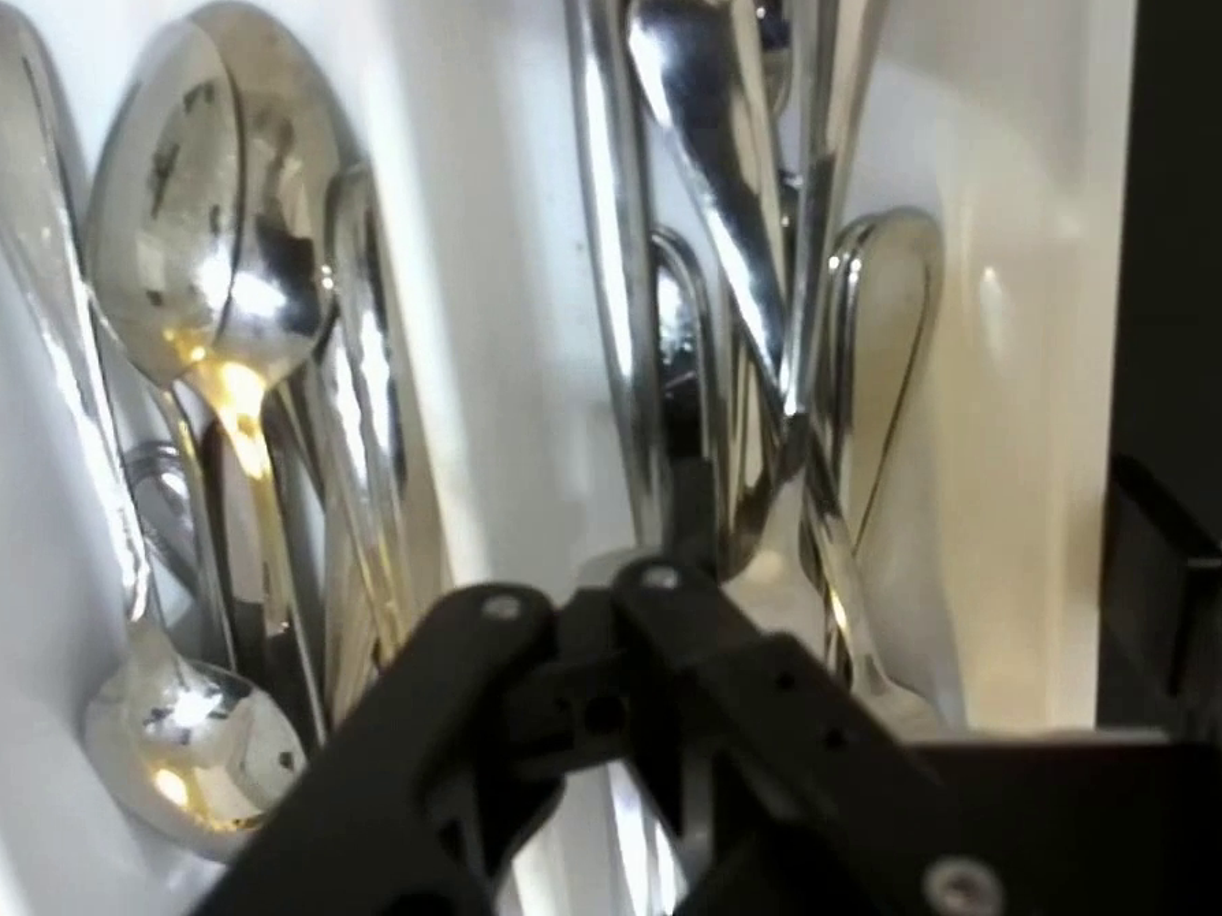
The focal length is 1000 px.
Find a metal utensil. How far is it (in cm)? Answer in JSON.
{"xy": [885, 264], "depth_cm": 16.4}
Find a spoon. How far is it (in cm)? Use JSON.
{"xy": [192, 743], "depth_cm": 18.6}
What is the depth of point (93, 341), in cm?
17.0
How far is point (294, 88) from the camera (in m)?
0.154
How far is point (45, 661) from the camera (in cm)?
18.5
